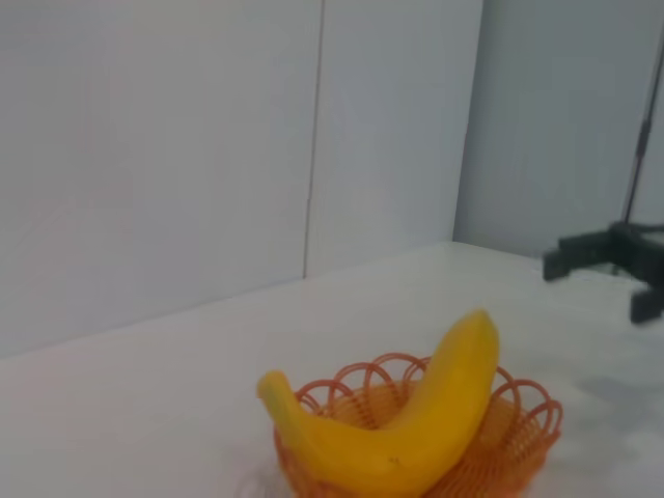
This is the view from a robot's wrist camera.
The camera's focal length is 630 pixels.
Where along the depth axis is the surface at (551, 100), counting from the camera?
87.7cm
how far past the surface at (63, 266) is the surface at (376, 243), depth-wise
33.6cm
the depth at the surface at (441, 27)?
81.4cm
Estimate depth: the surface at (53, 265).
47.7cm
